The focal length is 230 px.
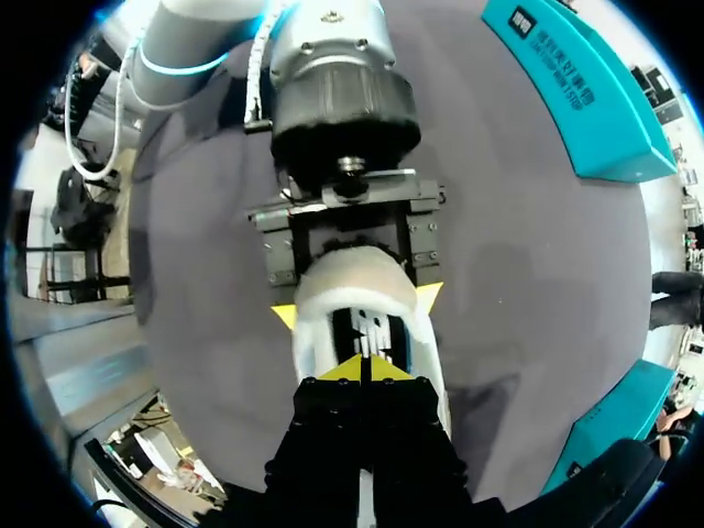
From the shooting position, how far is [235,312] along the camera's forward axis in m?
0.202

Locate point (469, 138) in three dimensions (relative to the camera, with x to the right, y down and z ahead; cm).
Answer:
(10.7, -14.0, 19.8)

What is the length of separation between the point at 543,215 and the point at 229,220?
1.110 ft

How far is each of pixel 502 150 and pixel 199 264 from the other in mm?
351

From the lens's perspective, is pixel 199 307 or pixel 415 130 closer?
pixel 415 130

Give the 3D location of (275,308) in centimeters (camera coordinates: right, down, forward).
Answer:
(-6.2, 2.6, 14.6)

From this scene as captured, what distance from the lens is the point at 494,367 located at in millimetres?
206

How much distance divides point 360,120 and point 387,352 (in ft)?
0.470

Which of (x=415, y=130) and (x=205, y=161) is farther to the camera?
(x=205, y=161)

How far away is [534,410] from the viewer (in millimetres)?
208

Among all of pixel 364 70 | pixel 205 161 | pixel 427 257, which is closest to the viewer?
pixel 364 70

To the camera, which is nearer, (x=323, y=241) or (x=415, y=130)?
(x=415, y=130)

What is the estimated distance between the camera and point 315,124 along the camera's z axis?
0.068 m

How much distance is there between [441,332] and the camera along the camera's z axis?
20.4 cm

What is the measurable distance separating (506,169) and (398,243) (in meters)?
0.148

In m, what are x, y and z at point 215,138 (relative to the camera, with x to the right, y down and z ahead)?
(-0.180, -0.157, 0.196)

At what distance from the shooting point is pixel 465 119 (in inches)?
7.77

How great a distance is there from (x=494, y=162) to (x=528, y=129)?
0.093 meters

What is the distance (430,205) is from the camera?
0.143m

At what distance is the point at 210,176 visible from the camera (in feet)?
0.650

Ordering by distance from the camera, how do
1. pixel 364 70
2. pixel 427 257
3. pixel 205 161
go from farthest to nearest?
1. pixel 205 161
2. pixel 427 257
3. pixel 364 70

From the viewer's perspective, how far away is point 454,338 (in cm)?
20.4

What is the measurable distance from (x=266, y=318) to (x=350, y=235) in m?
0.111
